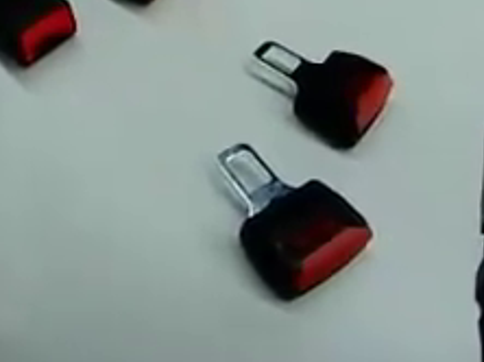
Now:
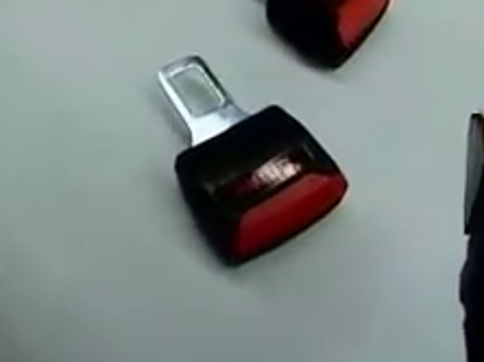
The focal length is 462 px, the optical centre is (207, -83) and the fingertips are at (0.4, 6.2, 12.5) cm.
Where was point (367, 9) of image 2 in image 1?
[376, 102]
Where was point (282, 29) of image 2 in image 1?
[306, 118]
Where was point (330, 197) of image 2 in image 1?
[360, 244]
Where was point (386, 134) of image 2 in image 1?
[396, 196]
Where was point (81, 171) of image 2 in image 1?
[155, 242]
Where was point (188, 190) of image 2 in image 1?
[252, 251]
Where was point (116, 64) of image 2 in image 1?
[168, 152]
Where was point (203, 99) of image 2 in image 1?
[255, 179]
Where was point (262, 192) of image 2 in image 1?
[315, 244]
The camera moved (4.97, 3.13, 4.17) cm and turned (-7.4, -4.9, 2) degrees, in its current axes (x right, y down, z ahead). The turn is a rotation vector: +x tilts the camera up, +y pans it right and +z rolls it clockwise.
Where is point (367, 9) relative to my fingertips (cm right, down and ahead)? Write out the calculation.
In image 1: (376, 102)
Lens distortion: too large to triangulate
Estimated depth ≈ 20.6 cm
Right of the camera ≈ 7.5 cm
Down from the camera ≈ 4.3 cm
Offset = (right, down, depth) - fingertips = (7.5, 4.3, 20.6) - (0.4, 6.2, 12.5) = (7.1, -1.9, 8.1) cm
Is that point where the fingertips would close? no
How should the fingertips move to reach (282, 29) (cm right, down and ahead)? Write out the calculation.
In image 1: (306, 118)
Lens distortion: too large to triangulate
Estimated depth ≈ 22.0 cm
Right of the camera ≈ 3.7 cm
Down from the camera ≈ 5.5 cm
Offset = (right, down, depth) - fingertips = (3.7, 5.5, 22.0) - (0.4, 6.2, 12.5) = (3.3, -0.7, 9.5) cm
Is that point where the fingertips would close? no
